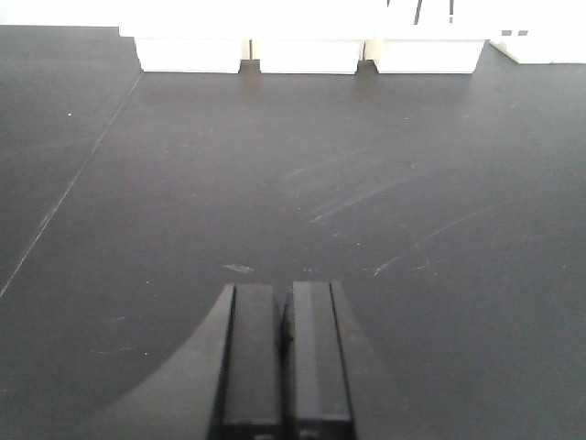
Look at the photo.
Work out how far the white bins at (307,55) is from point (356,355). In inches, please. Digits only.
21.8

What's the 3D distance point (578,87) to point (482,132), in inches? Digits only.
7.9

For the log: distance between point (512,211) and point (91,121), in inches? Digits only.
16.5

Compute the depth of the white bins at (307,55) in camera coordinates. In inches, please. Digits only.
23.4

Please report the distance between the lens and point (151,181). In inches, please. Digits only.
15.6

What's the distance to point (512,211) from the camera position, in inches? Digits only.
14.5

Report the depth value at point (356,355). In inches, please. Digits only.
3.3

